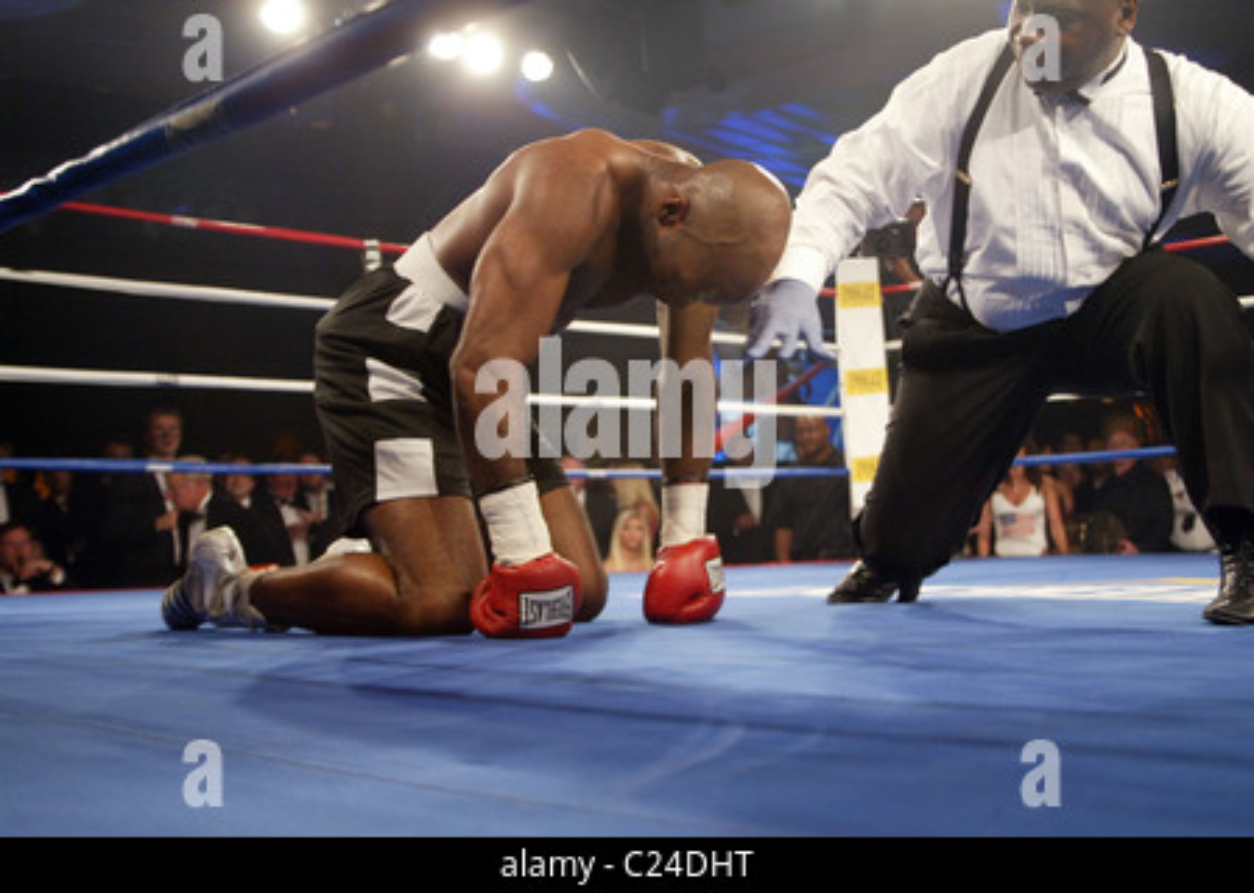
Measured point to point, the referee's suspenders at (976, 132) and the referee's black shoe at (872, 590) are 0.88 m apart.
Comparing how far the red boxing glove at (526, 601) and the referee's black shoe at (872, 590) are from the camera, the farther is the referee's black shoe.
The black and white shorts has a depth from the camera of 2.96 m.
